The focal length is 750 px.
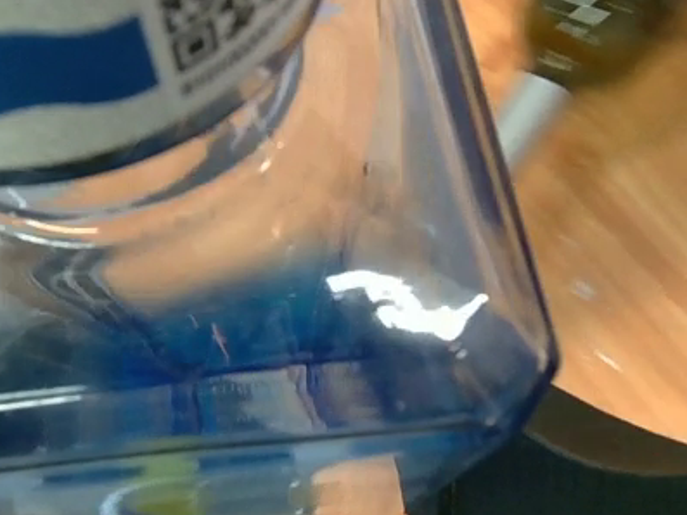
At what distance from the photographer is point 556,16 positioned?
1.265 ft

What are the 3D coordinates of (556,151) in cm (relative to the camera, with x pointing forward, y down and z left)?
(47.2, -6.6, -12.9)

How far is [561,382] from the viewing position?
431 mm

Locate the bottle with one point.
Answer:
(116,298)

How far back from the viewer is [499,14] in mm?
513

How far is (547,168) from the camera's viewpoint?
1.544 feet

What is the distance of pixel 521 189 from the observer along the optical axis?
1.547ft

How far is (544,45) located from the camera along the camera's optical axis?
1.279ft

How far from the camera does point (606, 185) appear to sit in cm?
45.7

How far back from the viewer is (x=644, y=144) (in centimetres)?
45.8

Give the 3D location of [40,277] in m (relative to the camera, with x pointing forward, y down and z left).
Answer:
(0.068, 0.002, 0.029)
